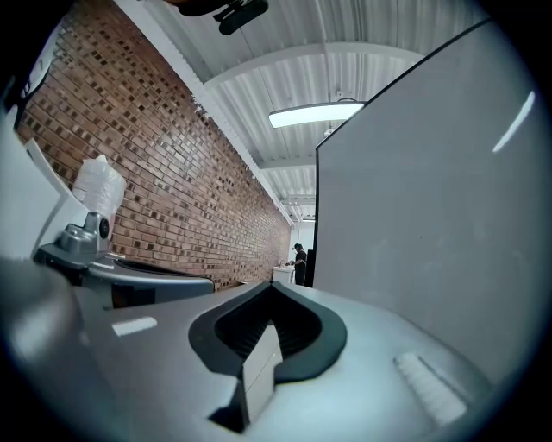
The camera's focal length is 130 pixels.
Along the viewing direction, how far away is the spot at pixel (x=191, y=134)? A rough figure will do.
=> approximately 1020 mm
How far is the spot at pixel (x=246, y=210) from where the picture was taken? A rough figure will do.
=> approximately 2094 mm
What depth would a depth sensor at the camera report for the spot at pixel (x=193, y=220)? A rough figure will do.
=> approximately 1170 mm
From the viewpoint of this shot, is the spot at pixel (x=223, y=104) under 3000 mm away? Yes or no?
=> yes
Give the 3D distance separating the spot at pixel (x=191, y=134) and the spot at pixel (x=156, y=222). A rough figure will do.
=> approximately 893 mm
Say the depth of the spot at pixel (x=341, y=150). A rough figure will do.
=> approximately 498 mm
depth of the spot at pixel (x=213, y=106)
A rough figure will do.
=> approximately 1195 mm
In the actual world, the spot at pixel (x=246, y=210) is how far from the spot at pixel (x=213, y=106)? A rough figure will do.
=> approximately 1536 mm
